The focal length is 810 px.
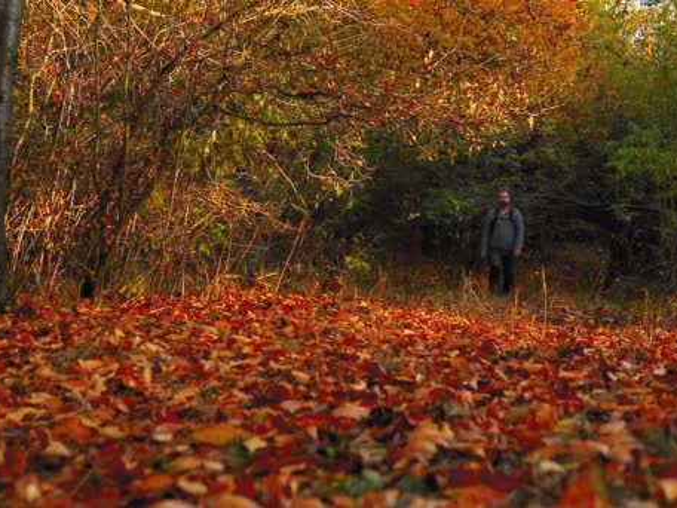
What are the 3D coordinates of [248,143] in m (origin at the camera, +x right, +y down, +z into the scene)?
(-0.84, -1.04, 7.57)

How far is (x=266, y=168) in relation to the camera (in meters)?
8.57

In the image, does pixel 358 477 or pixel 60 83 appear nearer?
pixel 358 477

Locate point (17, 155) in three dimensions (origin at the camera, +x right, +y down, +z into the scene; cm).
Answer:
(-254, -78, 631)

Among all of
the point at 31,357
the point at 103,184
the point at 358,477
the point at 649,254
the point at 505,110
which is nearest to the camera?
the point at 358,477

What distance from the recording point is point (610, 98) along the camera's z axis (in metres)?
14.6

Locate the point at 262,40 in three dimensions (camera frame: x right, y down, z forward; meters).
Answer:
(-0.62, -1.72, 6.49)

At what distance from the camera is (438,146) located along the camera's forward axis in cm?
857

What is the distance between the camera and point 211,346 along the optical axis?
14.6ft

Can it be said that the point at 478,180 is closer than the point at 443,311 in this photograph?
No

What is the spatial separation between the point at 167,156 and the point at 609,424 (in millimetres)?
4310

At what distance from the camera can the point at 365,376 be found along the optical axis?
3.74 meters

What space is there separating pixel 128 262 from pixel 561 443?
4.96 metres

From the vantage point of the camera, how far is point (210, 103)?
629 cm

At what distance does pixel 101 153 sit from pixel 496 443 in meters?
4.68

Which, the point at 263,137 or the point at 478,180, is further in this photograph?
the point at 478,180

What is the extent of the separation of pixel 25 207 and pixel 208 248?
7.06ft

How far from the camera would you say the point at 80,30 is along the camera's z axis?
6345 mm

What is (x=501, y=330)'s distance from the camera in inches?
253

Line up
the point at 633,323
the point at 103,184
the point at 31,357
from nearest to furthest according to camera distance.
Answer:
the point at 31,357
the point at 103,184
the point at 633,323

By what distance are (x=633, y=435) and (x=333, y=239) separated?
11.3 m

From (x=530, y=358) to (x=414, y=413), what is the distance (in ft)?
5.84

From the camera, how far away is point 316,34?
7.06 m
